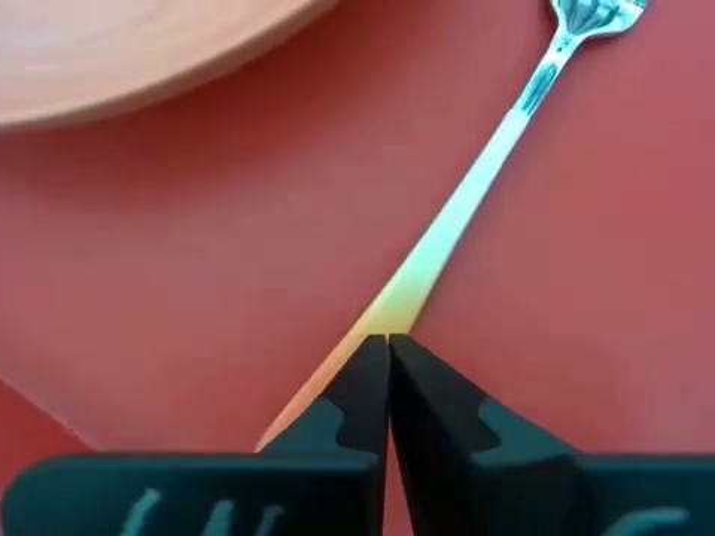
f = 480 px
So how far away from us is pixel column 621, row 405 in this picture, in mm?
~120 millimetres.
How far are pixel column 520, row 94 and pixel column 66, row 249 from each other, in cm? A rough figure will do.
~13 centimetres.
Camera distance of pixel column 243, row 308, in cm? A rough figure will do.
~12 centimetres.
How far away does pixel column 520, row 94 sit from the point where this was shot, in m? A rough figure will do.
~0.13 metres.
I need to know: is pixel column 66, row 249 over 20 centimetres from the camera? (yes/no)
No.
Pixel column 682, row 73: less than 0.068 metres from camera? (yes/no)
No.
